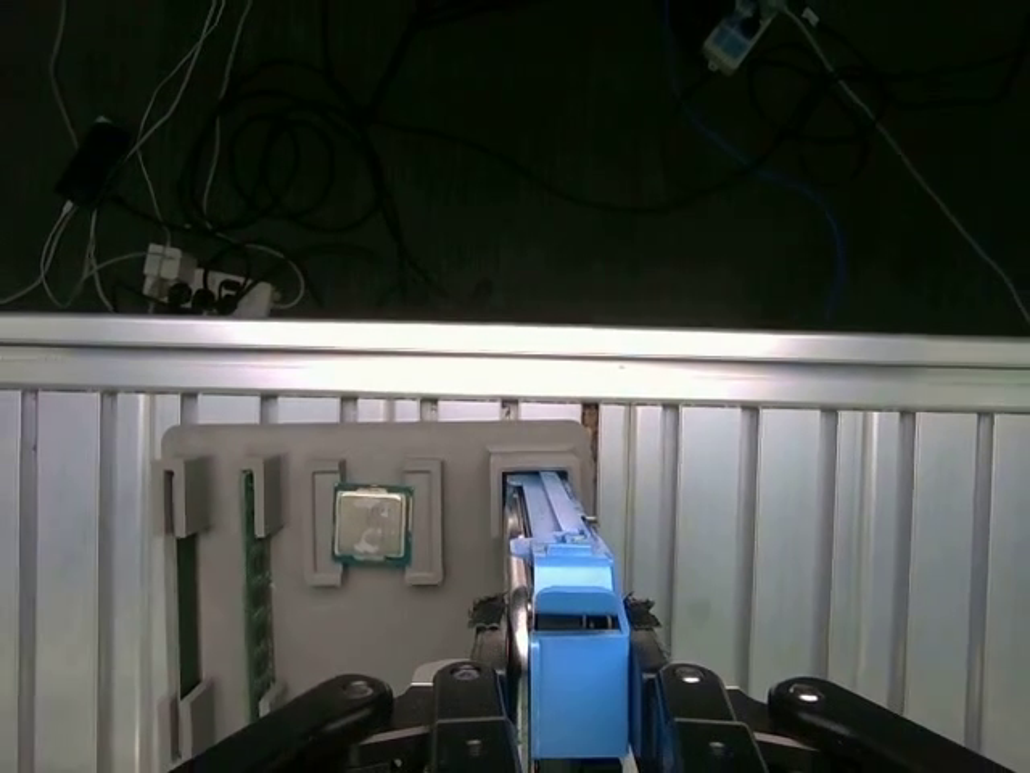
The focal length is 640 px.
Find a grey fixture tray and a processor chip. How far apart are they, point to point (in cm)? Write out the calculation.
Grey fixture tray: at (457, 556), depth: about 30.8 cm
Processor chip: at (372, 527), depth: about 29.5 cm
Difference in the image plane: about 4.2 cm
Depth difference = 30.8 - 29.5 = 1.3 cm
Total distance = sqrt(difference in the image plane^2 + depth difference^2) = sqrt(4.2^2 + 1.3^2) = 4.4 cm
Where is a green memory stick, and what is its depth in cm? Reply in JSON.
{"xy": [251, 586], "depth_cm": 28.5}
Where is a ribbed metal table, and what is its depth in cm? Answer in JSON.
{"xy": [807, 533], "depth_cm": 31.8}
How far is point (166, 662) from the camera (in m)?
0.314
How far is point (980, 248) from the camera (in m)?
1.145
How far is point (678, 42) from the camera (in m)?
1.123
